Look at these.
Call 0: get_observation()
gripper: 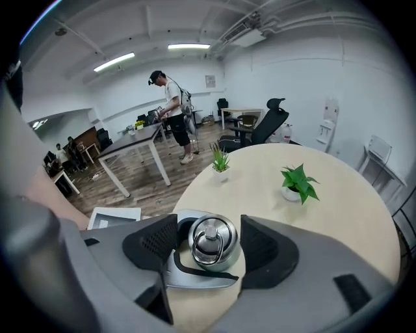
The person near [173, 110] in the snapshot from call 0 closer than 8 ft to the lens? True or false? true
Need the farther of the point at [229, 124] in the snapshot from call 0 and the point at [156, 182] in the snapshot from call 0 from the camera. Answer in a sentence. Of the point at [229, 124] in the snapshot from call 0 and the point at [156, 182] in the snapshot from call 0, the one with the larger depth is the point at [229, 124] in the snapshot from call 0.
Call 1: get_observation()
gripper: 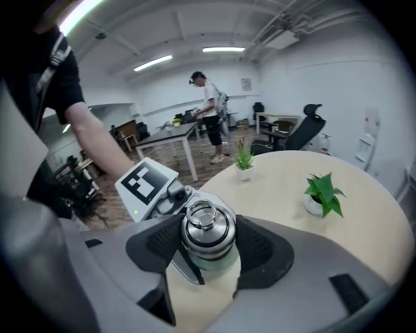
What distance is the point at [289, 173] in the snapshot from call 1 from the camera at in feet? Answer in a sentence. The estimated depth of the point at [289, 173] in the snapshot from call 1 from the camera is 1.0 ft.
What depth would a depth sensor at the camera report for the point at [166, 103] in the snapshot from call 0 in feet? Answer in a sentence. The distance between the lens and the point at [166, 103] in the snapshot from call 0 is 10.6 ft.
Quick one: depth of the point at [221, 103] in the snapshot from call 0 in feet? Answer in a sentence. Relative to the camera, the point at [221, 103] in the snapshot from call 0 sits at a depth of 12.5 ft.
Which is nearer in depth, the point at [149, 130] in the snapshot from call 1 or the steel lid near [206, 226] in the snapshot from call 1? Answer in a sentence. In the comparison between the point at [149, 130] in the snapshot from call 1 and the steel lid near [206, 226] in the snapshot from call 1, the closer to the camera is the steel lid near [206, 226] in the snapshot from call 1.
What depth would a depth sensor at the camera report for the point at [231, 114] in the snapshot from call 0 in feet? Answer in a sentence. From where the picture was taken, the point at [231, 114] in the snapshot from call 0 is about 12.3 ft away.
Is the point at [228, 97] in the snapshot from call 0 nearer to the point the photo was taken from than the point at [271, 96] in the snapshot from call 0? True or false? false
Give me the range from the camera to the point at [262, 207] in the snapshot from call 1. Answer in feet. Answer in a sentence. The point at [262, 207] in the snapshot from call 1 sits 0.7 ft from the camera.
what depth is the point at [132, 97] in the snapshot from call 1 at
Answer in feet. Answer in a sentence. From where the picture was taken, the point at [132, 97] in the snapshot from call 1 is about 10.0 ft away.
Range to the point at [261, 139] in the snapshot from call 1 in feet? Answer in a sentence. The photo places the point at [261, 139] in the snapshot from call 1 at a depth of 8.9 ft.
